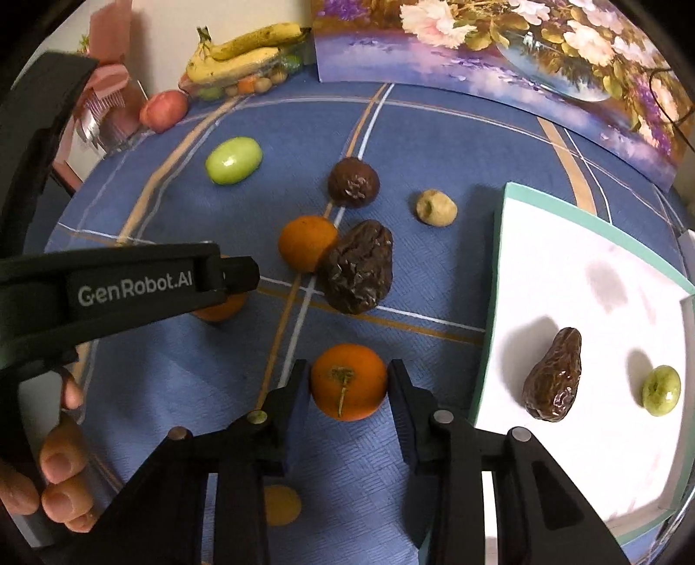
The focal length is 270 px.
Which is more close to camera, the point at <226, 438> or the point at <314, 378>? The point at <226, 438>
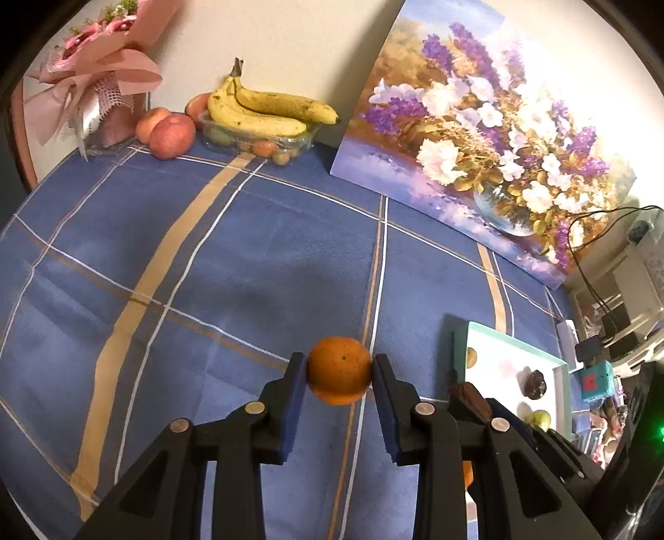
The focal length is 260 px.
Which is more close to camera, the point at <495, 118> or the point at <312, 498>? The point at <312, 498>
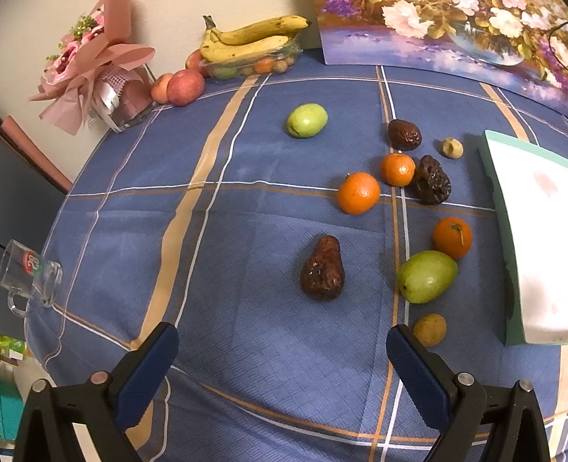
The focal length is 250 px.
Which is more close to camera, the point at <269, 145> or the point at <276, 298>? The point at <276, 298>
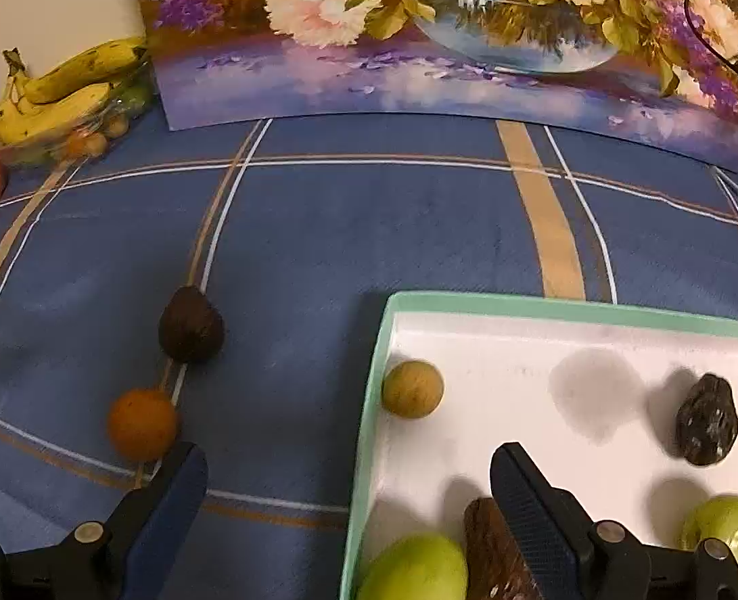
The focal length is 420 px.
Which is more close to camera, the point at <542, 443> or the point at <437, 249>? The point at <542, 443>
